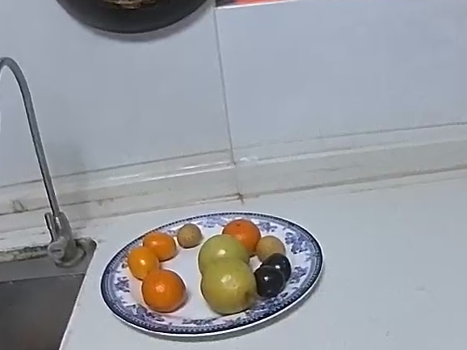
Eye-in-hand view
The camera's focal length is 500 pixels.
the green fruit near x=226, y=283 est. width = 4.6 cm
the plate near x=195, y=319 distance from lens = 42.1 cm
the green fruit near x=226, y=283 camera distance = 41.2 cm
